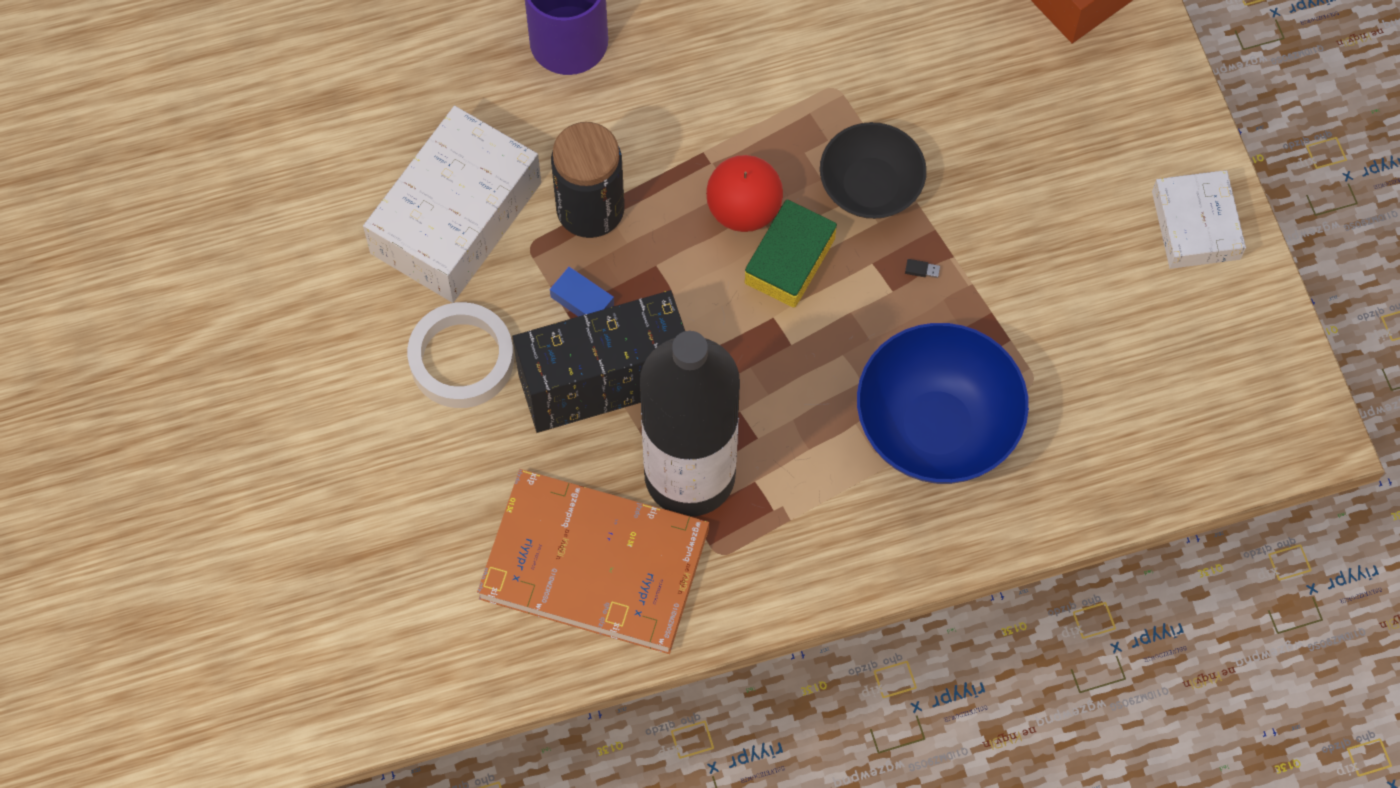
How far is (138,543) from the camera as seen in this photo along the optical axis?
8.154 feet

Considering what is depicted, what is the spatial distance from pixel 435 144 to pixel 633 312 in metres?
0.279

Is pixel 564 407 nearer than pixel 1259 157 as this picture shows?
Yes

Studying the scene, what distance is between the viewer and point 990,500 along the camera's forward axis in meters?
2.505

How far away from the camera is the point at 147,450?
99.24 inches

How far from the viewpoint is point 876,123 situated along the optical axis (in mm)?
2620

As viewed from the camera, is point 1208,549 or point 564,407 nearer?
point 564,407

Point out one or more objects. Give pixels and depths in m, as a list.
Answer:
- box [592, 359]: 2.449 m
- bottle [689, 424]: 2.279 m

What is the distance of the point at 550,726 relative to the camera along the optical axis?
3294 millimetres

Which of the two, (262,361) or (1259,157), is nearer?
(262,361)

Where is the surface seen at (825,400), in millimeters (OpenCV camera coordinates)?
(122, 6, 2542)

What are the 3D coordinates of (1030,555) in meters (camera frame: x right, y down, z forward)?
(0.314, 0.153, 2.484)

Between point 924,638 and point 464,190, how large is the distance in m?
1.069

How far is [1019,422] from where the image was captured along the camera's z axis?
248.5cm

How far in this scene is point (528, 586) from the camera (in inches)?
96.36

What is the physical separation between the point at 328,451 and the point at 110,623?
26.1cm

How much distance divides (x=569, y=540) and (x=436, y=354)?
0.792ft

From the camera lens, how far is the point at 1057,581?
336.8cm
